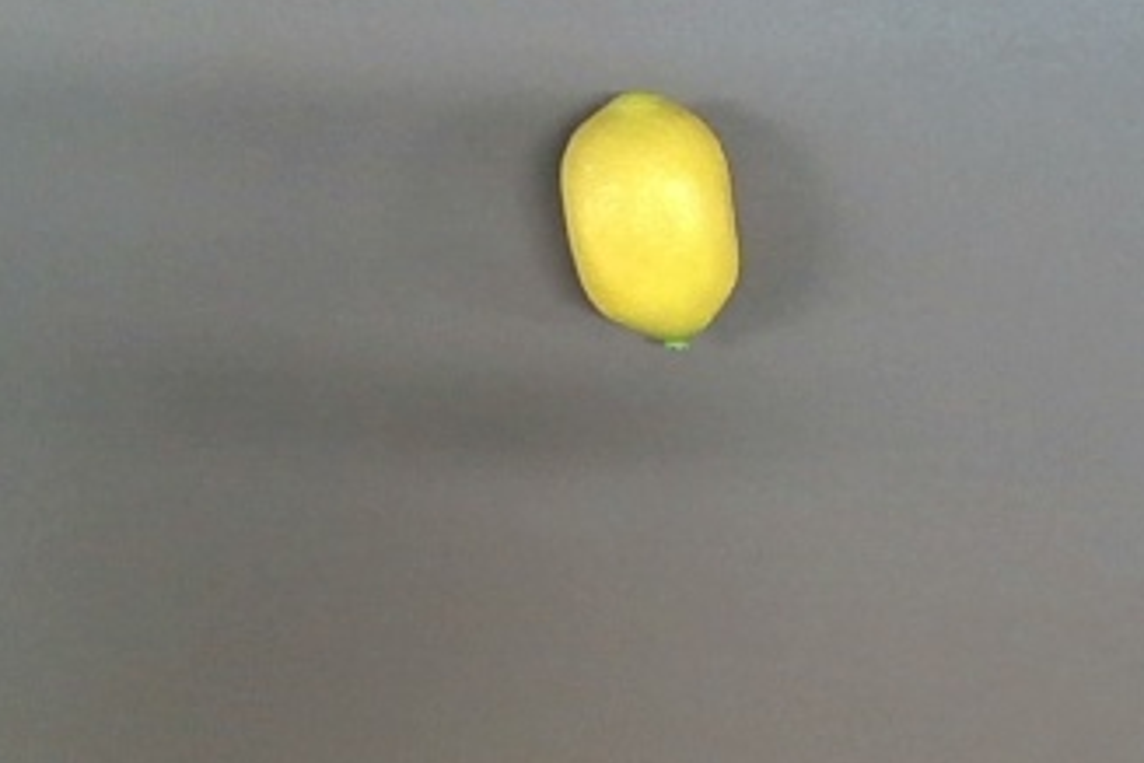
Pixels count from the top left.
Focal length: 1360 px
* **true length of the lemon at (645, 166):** 0.086 m.
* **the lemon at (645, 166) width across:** 0.056 m.
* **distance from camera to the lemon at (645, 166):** 0.449 m.
